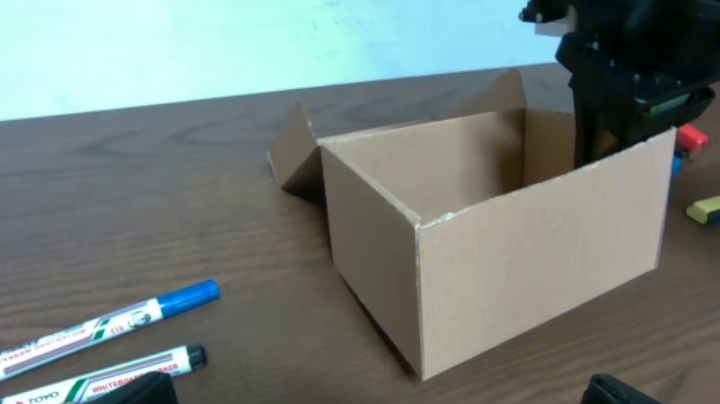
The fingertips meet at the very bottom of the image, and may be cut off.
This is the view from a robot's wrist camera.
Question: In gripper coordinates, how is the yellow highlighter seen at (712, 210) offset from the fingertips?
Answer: 316 millimeters to the right, 79 millimeters down and 308 millimeters forward

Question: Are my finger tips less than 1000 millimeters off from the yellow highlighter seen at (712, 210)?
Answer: yes

